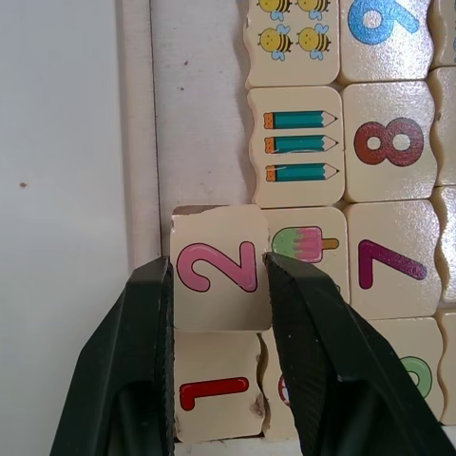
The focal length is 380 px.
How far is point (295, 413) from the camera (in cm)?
7.9
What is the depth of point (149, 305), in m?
0.071
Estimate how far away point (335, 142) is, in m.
0.110
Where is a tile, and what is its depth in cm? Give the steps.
Location: (296, 156)
Opposite edges: (294, 88), (298, 206)
Apparent span = √((298 - 294)² + (206 - 88)²) = 118 px
Actual span ≈ 3.5 cm
Depth = focal length × actual span / apparent span = 380 × 3.5 / 118 = 11.3 cm
